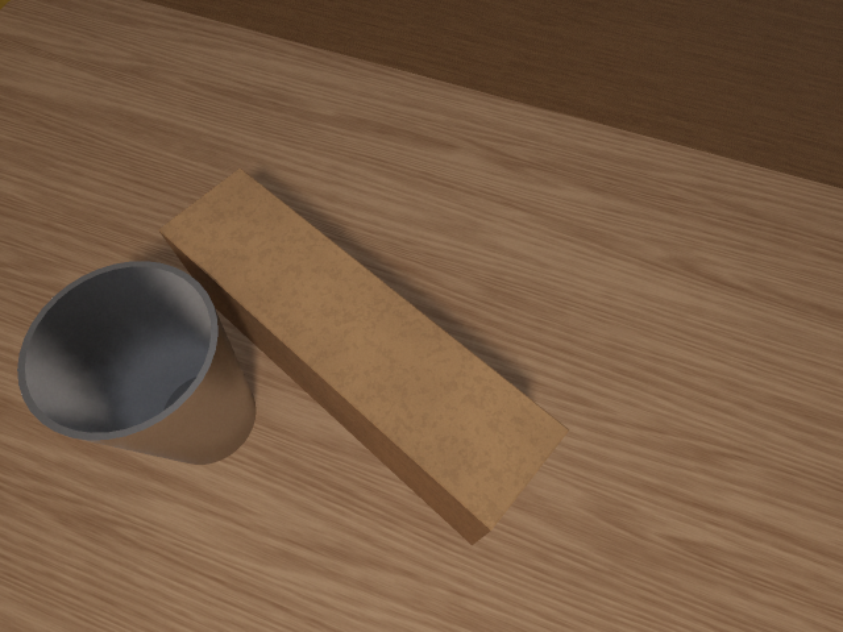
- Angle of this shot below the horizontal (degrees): 64 deg
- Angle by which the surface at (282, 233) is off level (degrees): 0 deg
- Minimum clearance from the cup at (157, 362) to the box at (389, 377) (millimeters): 11 millimeters
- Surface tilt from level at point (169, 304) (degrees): 84 deg
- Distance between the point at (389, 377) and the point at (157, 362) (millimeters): 149 millimeters
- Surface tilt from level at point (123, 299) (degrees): 83 deg
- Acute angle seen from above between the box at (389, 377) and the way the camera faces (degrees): 49 deg
